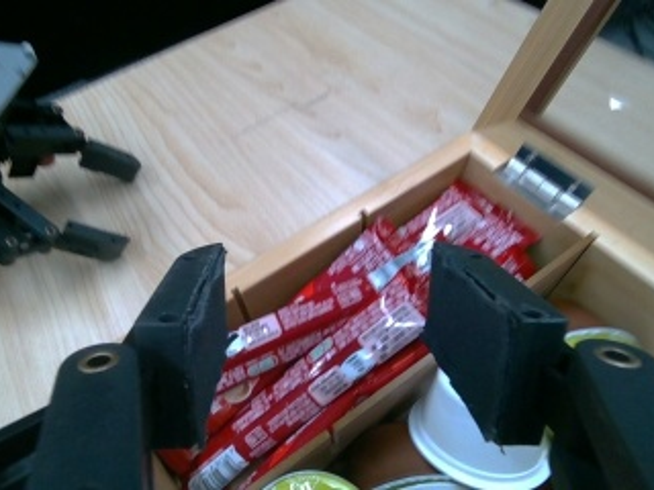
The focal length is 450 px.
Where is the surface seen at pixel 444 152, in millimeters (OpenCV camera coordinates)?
(59, -47, 232)

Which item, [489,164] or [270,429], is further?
[489,164]

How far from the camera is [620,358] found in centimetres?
6.8

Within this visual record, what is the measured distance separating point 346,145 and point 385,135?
0.103 ft

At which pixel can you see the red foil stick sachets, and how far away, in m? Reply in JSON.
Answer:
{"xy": [338, 346], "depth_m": 0.180}

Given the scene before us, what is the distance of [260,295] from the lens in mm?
200

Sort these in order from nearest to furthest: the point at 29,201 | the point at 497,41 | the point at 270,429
the point at 270,429 → the point at 29,201 → the point at 497,41

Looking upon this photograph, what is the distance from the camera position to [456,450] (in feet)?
0.54

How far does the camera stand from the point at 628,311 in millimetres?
199

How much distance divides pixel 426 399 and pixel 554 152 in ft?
0.42

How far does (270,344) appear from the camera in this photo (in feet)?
0.60

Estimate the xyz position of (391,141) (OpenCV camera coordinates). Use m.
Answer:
(0.048, -0.078, 0.341)

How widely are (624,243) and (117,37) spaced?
108.3cm

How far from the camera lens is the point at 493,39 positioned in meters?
0.41

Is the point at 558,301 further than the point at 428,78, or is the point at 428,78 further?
the point at 428,78

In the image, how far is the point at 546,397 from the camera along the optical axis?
7.4 centimetres

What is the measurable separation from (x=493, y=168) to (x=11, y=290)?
0.997 ft

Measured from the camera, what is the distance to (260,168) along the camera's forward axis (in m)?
0.33
